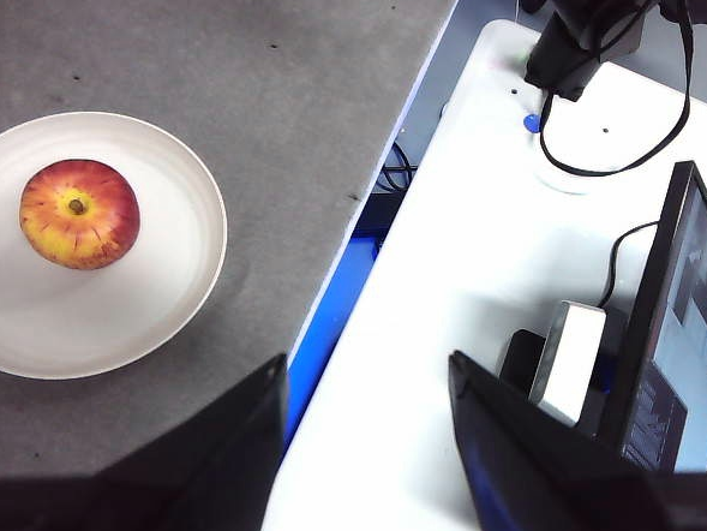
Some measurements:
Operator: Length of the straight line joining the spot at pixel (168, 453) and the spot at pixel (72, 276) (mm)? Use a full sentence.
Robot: The straight-line distance between the spot at pixel (168, 453) and the spot at pixel (72, 276) is 355 millimetres.
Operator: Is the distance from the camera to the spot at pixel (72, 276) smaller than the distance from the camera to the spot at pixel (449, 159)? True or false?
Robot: true
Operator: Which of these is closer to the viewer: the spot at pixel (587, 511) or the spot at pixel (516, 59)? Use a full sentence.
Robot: Depth-wise, of the spot at pixel (587, 511) and the spot at pixel (516, 59), the nearer is the spot at pixel (587, 511).
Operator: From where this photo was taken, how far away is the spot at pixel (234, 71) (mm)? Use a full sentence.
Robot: Along the camera's viewing axis, the spot at pixel (234, 71) is 474 millimetres out.
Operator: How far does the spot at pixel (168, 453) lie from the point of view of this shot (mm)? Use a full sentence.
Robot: The photo places the spot at pixel (168, 453) at a depth of 86 millimetres.
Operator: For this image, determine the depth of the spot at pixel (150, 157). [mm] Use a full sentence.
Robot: The scene depth at the spot at pixel (150, 157) is 426 millimetres.
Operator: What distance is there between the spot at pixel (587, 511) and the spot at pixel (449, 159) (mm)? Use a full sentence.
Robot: The Euclidean distance from the spot at pixel (587, 511) to the spot at pixel (449, 159) measures 431 millimetres.
